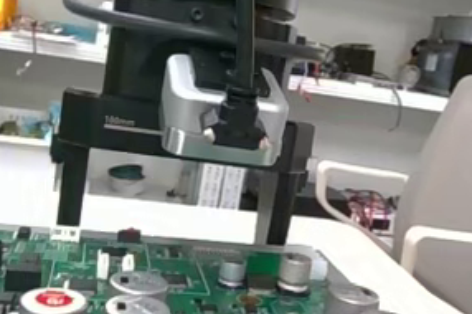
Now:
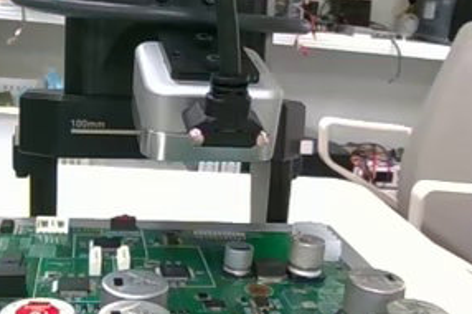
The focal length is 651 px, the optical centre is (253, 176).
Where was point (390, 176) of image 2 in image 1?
[386, 223]
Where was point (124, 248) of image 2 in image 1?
[129, 257]
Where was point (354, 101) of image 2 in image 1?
[353, 148]
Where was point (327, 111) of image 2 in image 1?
[326, 156]
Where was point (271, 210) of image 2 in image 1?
[264, 238]
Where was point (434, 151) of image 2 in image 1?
[429, 199]
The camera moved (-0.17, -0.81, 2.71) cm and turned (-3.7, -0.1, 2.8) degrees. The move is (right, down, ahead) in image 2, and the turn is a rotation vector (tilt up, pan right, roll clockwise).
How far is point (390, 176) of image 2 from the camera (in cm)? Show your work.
Match in image 1: (386, 223)
Lens distortion: small
Without the rotation = (386, 223) rotated by (3.7, 0.1, -2.8) degrees = (388, 174)
Disparity in x = 388 - 390 = -2 px, too small to triangulate
Depth ~ 286.2 cm
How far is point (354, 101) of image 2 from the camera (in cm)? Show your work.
Match in image 1: (353, 148)
Lens distortion: small
Without the rotation = (353, 148) rotated by (3.7, 0.1, -2.8) degrees = (352, 101)
Disparity in x = 352 - 354 = -2 px, too small to triangulate
Depth ~ 297.7 cm
